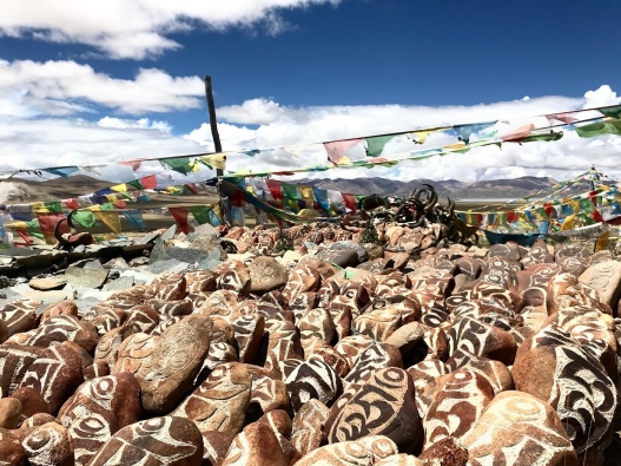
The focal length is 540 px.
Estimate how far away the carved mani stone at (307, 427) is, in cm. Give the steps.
Edges: (314, 398), (301, 456)
Physical size ≈ 32.9 cm
Size in the image = √((314 - 301)² + (456 - 398)²) = 59 px
Depth = focal length · physical size / size in the image = 540 · 32.9 / 59 = 301.1 cm
